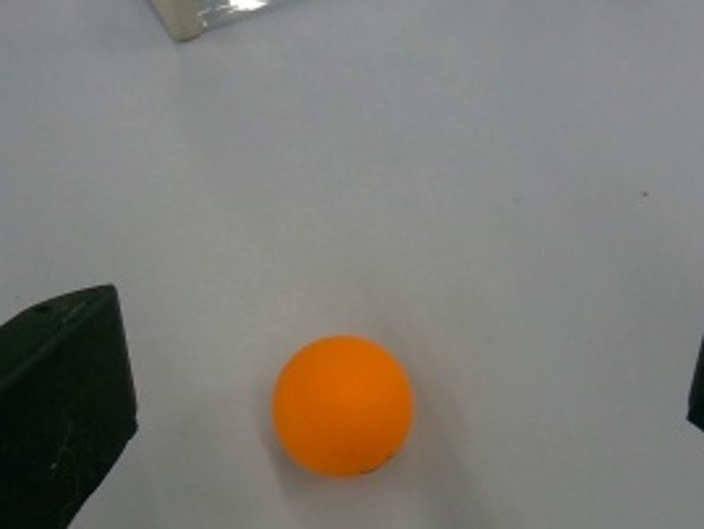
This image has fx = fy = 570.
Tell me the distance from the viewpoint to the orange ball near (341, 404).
15.0 centimetres
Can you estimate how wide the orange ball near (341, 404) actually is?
3.8 centimetres
